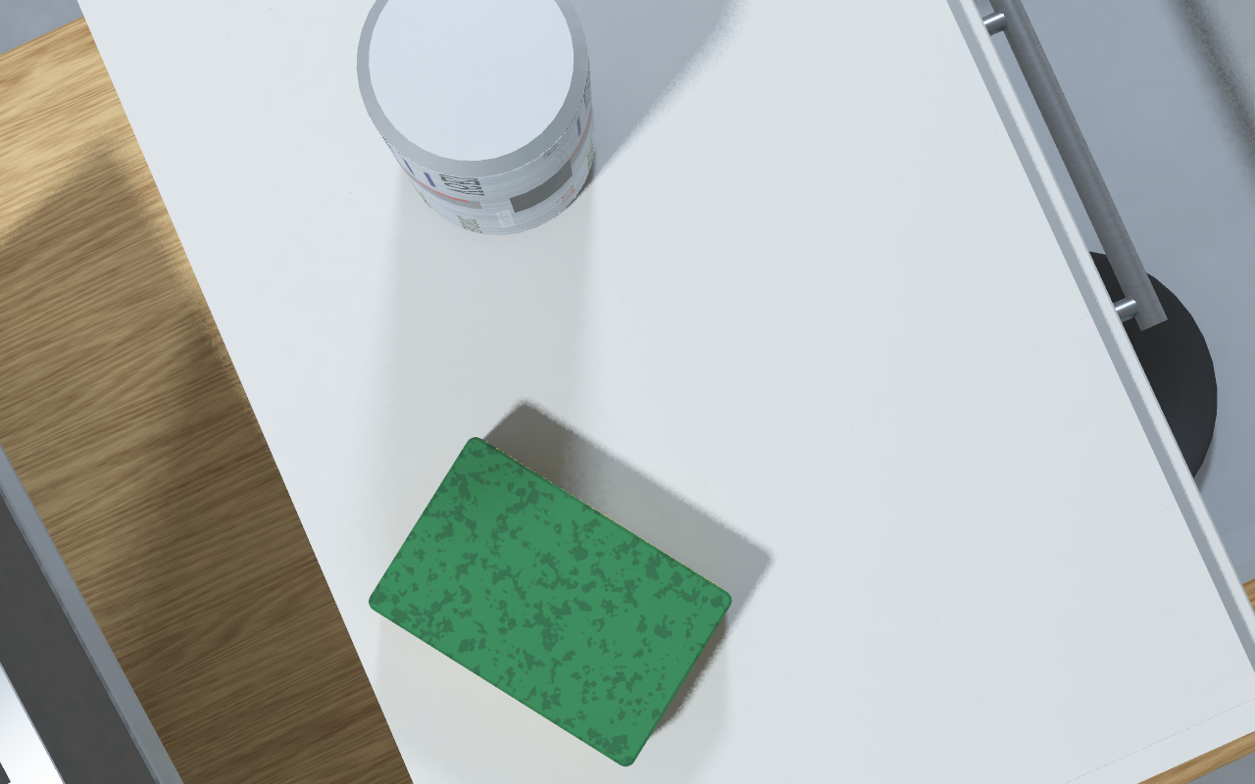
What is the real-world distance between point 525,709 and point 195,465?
38.3 cm

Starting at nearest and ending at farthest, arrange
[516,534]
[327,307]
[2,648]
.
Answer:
[516,534]
[327,307]
[2,648]

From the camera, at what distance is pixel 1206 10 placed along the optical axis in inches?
38.90

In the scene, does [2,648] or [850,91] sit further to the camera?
[2,648]

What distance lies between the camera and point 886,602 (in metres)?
0.674

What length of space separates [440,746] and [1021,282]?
9.94 inches

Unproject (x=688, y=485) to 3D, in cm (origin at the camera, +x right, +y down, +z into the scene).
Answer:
(2.1, 3.2, 67.7)

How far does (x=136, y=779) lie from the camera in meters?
0.822

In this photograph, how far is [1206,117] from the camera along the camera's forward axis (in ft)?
3.278

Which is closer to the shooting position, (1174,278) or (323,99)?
(323,99)

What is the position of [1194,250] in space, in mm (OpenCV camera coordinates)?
(283, -71, 995)

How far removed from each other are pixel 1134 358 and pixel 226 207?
0.318 metres

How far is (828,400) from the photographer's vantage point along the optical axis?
678 millimetres

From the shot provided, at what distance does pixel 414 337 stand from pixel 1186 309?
47.1 centimetres

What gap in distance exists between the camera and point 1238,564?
87.1 centimetres

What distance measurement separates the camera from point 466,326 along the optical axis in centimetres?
68.0

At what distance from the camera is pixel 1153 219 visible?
0.996 metres
